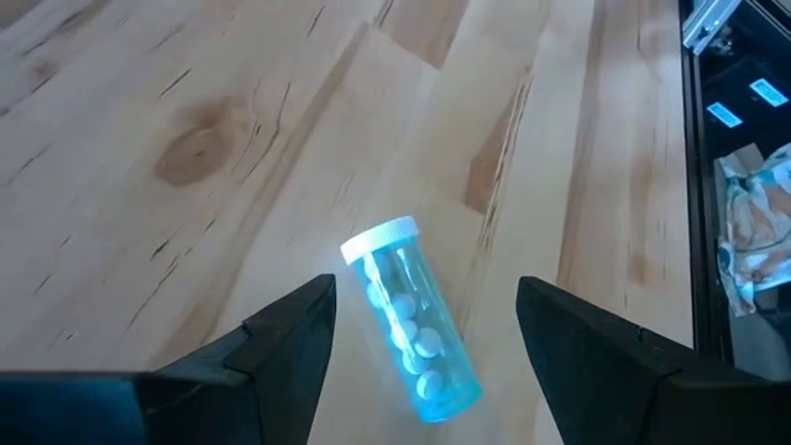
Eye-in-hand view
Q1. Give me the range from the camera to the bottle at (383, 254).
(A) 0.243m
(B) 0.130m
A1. B

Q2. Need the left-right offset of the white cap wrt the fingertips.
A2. Left 0.012m.

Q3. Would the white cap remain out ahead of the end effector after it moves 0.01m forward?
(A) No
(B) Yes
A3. B

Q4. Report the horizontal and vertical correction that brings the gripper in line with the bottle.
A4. Left 0.015m, then up 0.002m.

